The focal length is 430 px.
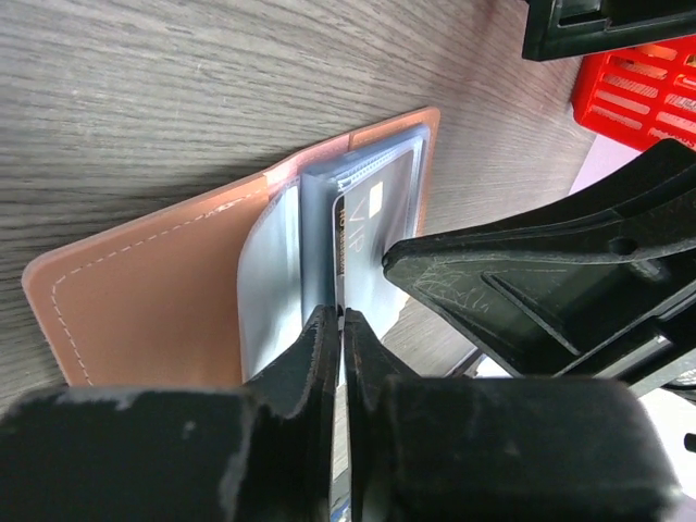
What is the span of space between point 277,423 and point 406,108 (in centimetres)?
14.7

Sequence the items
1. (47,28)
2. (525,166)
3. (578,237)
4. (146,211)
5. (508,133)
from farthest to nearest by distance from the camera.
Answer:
1. (525,166)
2. (508,133)
3. (578,237)
4. (146,211)
5. (47,28)

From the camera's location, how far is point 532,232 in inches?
6.17

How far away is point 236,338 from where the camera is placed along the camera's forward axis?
5.46 inches

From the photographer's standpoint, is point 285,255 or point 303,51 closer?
point 303,51

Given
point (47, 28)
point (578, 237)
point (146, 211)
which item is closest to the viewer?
point (47, 28)

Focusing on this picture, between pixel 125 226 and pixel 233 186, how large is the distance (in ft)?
0.095

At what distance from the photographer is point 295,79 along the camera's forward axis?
11.4 centimetres

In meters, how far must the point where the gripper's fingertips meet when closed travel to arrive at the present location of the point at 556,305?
0.085

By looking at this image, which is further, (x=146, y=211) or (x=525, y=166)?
(x=525, y=166)

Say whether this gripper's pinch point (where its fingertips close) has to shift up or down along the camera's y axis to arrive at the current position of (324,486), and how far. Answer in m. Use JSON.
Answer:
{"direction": "down", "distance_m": 0.020}

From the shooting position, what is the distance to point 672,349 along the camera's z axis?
151 mm

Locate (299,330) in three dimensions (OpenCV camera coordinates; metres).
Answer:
(-0.019, 0.025, 0.162)

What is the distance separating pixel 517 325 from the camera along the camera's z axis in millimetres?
171

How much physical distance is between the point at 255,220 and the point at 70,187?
4.9cm

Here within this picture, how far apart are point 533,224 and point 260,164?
0.104 m

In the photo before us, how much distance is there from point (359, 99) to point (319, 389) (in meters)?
0.099

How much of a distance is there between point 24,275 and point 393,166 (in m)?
0.112

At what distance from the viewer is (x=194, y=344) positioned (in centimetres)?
12.3

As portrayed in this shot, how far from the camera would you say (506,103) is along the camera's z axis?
25.1cm

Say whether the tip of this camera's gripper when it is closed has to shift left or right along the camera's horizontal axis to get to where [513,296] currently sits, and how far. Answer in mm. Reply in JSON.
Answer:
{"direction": "right", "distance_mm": 65}

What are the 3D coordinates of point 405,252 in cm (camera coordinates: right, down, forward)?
(2.1, -0.4, 15.7)

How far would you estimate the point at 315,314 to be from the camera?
133mm

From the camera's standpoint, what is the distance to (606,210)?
0.515ft

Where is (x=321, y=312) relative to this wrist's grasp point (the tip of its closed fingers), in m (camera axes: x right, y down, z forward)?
(-0.005, -0.003, -0.015)

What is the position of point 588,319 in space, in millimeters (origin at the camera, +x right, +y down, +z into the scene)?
(91, 21, 161)

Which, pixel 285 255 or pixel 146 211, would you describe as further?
pixel 285 255
